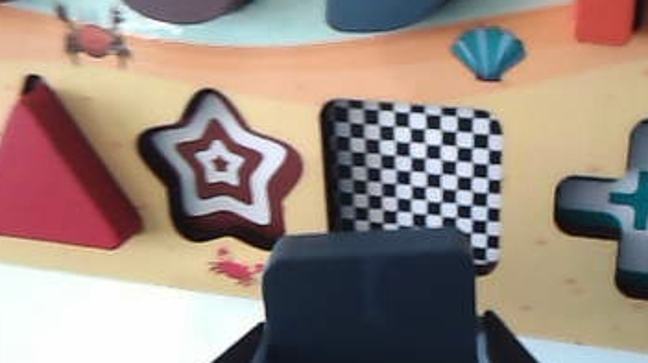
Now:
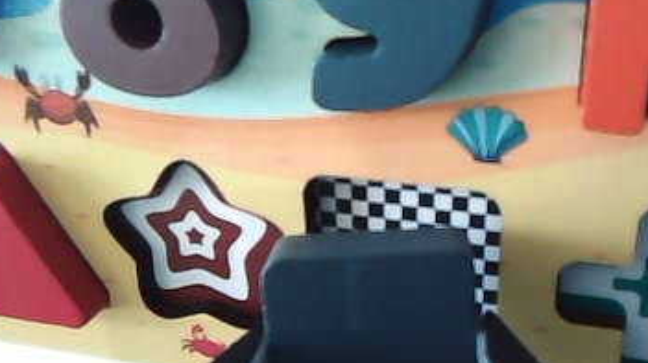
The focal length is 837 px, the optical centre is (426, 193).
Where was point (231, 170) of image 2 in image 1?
[253, 97]
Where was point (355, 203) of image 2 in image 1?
[367, 127]
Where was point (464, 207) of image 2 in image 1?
[468, 127]
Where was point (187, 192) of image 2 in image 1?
[213, 121]
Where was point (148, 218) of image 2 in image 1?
[177, 147]
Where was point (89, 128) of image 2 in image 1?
[123, 60]
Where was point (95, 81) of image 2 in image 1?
[127, 13]
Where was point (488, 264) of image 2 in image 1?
[491, 183]
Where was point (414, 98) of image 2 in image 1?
[419, 20]
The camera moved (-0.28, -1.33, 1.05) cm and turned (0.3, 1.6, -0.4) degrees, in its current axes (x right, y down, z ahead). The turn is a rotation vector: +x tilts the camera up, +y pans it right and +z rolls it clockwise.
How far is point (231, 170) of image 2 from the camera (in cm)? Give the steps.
Same point in image 1: (253, 97)
Lens distortion: small
Corrected for the turn = (253, 97) rotated by (-0.3, -1.6, 0.4) degrees = (229, 100)
Disparity in y = 100 - 170 = -70 px
Pixels from centre = 100 - 193 = -93 px
Depth = (focal length * move down - pixels from centre * move ahead) / disparity = (837 * (-1.33) - (-93) * 1.05) / (-70) = (-1113.21 - (-97.65)) / (-70) = -1015.56 / (-70) = 14.5 cm
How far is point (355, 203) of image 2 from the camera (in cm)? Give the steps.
Same point in image 1: (367, 127)
Lens distortion: small
Corrected for the turn = (367, 127) rotated by (-0.3, -1.6, 0.4) degrees = (344, 131)
Disparity in y = 131 - 203 = -72 px
Pixels from centre = 131 - 193 = -62 px
Depth = (focal length * move down - pixels from centre * move ahead) / disparity = (837 * (-1.33) - (-62) * 1.05) / (-72) = (-1113.21 - (-65.1)) / (-72) = -1048.11 / (-72) = 14.6 cm
